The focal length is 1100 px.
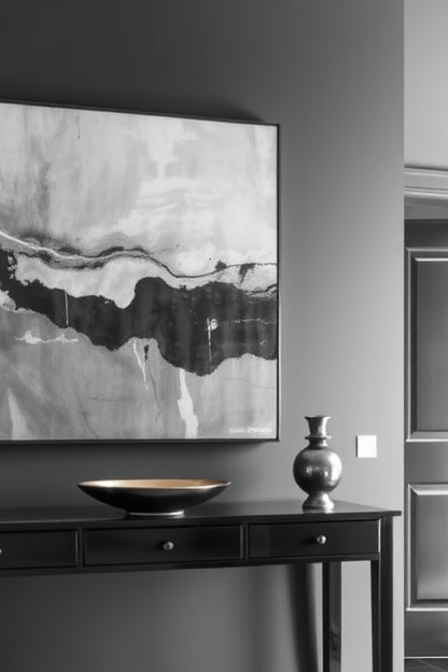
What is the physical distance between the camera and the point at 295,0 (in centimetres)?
416

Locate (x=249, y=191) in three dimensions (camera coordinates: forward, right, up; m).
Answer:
(4.01, 0.09, 0.50)

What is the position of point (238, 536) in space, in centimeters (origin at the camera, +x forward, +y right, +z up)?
(339, 5, -63)

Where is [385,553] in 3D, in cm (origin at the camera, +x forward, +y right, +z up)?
(359, 53, -72)

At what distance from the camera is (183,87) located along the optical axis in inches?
158

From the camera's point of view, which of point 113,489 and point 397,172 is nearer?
point 113,489

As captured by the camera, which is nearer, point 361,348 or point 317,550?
point 317,550

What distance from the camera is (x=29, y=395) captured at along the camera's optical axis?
3.67m

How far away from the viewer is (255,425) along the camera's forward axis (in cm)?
393

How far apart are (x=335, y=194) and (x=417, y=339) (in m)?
1.23

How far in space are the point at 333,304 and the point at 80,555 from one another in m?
1.42

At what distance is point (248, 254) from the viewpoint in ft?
13.1

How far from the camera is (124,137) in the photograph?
387 centimetres

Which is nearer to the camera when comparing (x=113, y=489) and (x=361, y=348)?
(x=113, y=489)

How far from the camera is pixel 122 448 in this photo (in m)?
3.79

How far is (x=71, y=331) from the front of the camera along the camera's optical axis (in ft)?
12.3

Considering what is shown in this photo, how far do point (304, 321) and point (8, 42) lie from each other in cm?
139

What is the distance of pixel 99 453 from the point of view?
3.76 meters

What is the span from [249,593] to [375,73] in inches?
77.5

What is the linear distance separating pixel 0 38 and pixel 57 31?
196 mm

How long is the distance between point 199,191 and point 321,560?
1366 millimetres
